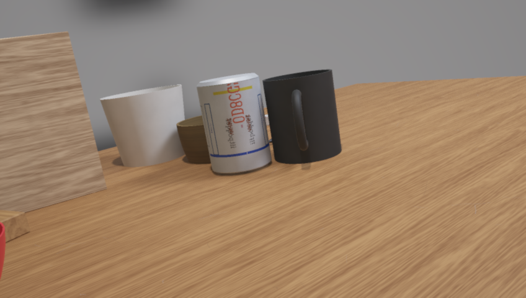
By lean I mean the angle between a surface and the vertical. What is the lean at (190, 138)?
3 degrees.
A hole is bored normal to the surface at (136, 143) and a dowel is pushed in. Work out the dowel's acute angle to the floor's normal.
84 degrees.
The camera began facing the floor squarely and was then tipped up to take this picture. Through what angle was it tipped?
77 degrees.
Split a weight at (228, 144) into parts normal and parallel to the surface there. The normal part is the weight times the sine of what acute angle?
0 degrees.
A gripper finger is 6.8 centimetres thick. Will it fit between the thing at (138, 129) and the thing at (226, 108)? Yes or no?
Yes.
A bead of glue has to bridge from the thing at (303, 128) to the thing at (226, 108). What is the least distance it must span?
0.4 centimetres.
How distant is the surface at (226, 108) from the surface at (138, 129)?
18.4 centimetres.
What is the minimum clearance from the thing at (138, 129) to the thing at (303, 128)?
15.4 centimetres.
